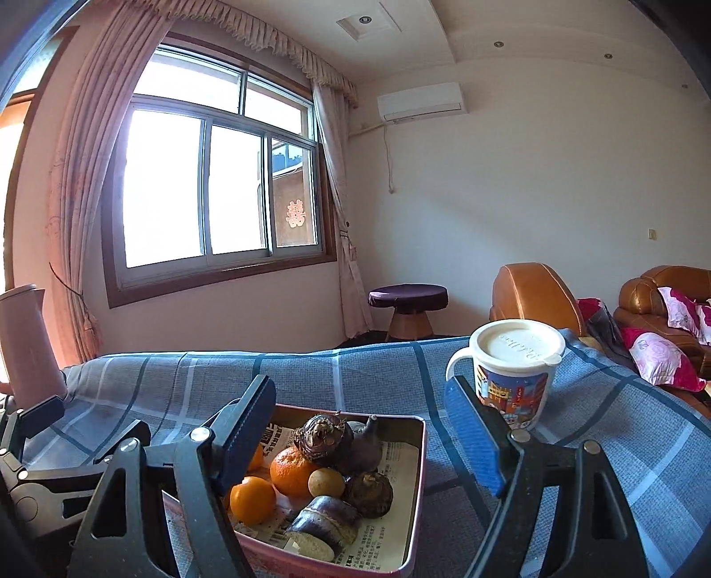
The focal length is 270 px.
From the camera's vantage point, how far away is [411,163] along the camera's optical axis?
2.20 metres

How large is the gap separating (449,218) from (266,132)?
163.9 cm

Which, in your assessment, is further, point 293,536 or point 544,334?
point 544,334

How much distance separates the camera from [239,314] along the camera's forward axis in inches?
58.55

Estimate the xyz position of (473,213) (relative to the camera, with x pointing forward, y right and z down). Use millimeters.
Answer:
(2084, 983, -792)

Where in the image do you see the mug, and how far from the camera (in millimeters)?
(516, 374), 198 millimeters

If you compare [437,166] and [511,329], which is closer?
[511,329]

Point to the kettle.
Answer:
[27,343]

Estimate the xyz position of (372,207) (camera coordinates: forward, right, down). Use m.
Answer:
(2.449, 0.134, -0.927)

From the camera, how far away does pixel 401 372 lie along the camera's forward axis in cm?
31.8

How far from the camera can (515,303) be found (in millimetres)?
1031

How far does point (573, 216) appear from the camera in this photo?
5.517 ft

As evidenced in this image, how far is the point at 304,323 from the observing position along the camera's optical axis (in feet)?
6.64

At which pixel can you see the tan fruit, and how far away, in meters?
(327, 483), 0.158 meters

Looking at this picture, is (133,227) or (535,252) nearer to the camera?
(133,227)

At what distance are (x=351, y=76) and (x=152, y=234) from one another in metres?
2.41

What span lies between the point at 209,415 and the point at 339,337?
2151mm

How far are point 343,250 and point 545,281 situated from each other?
5.544ft

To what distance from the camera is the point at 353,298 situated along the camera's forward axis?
2.40 m

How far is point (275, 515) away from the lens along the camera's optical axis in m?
0.16
